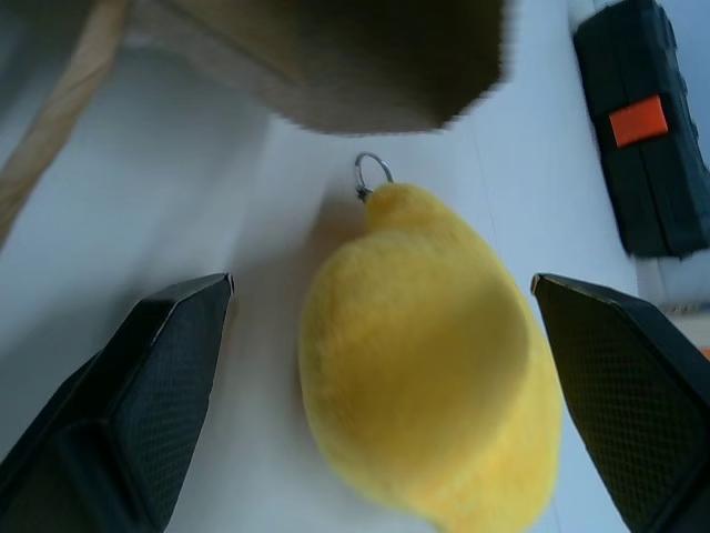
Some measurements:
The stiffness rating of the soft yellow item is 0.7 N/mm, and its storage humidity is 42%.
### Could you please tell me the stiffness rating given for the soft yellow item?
0.7 N/mm

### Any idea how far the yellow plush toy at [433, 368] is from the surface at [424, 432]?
1.5 cm

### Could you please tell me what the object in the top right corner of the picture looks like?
It looks like a dark, hard case with an orange patch on it.

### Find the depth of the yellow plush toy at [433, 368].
9.8 cm

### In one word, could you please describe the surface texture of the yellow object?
Fuzzy

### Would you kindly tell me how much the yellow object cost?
I'm sorry, but the photo doesn't show what it cost.

